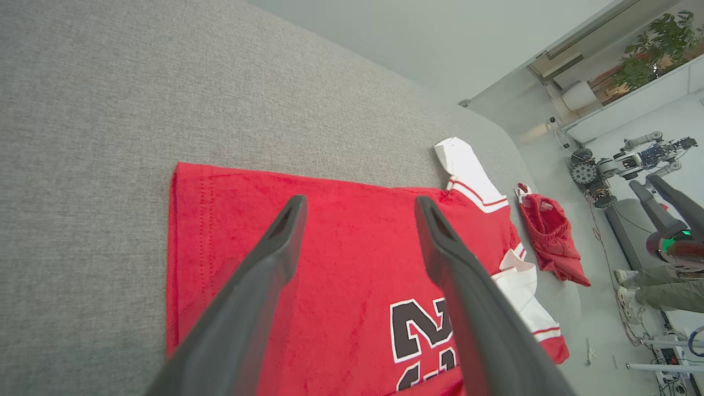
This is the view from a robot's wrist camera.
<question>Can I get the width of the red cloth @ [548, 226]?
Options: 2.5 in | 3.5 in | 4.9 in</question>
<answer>2.5 in</answer>
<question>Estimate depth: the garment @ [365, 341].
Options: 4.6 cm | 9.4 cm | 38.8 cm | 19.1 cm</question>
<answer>19.1 cm</answer>
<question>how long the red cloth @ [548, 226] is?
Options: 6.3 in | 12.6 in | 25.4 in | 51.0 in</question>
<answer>6.3 in</answer>
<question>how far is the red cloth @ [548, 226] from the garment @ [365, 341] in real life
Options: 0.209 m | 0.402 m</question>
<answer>0.402 m</answer>
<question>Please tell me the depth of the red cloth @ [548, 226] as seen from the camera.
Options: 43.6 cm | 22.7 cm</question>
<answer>43.6 cm</answer>
